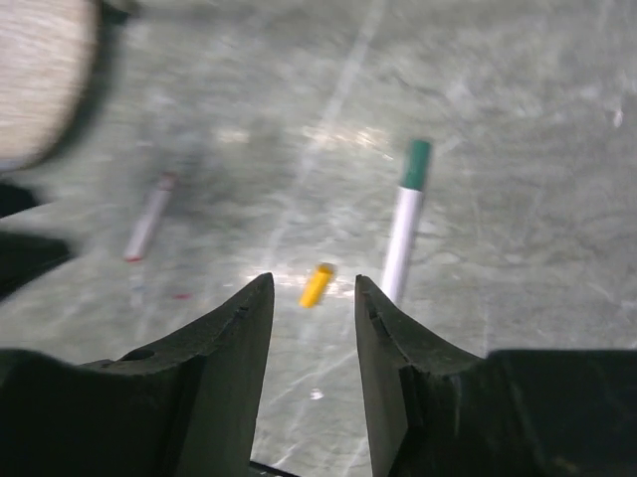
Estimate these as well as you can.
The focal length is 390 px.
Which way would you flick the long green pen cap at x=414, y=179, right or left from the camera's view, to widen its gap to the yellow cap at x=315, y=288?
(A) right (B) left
A
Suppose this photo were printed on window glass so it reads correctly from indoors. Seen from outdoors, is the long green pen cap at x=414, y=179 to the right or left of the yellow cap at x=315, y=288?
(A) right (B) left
B
